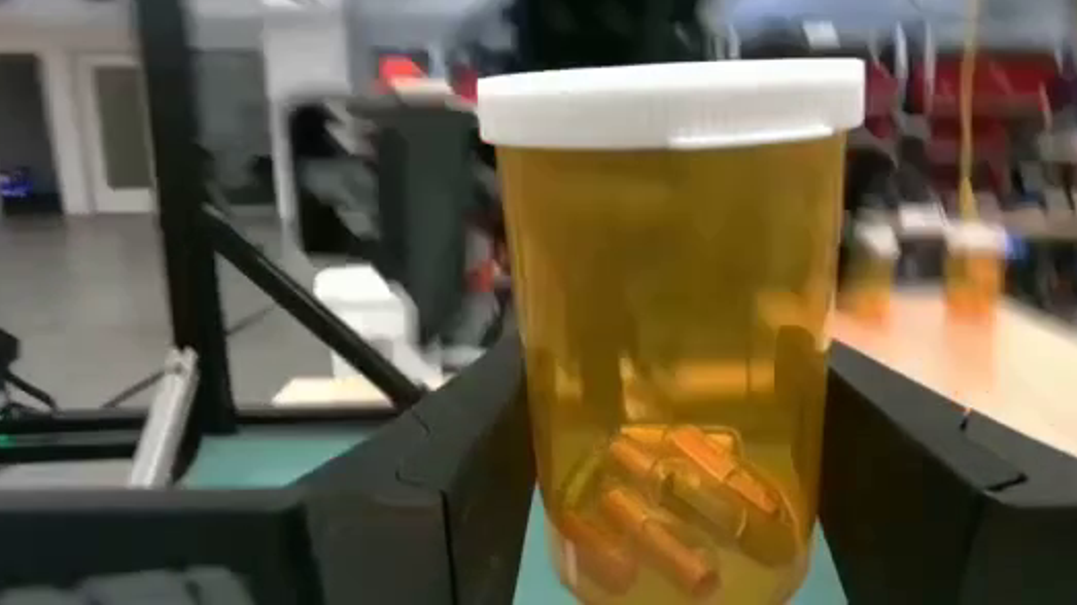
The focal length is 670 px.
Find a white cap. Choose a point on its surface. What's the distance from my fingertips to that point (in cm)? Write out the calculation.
Where the fingertips would meet: at (660, 350), depth ≈ 10.9 cm
White cap: at (738, 101), depth ≈ 6.8 cm
Ahead = object depth - fingertip depth = 6.8 - 10.9 = -4.1 cm
Right of the fingertips ≈ 0.4 cm
Down from the fingertips ≈ -3.2 cm
Total distance = √(ahead² + right² + down²) = √((-4.1)² + 0.4² + (-3.2)²) = 5.2 cm
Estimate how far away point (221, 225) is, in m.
0.591
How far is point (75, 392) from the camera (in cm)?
277.2
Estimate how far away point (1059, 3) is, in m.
3.958
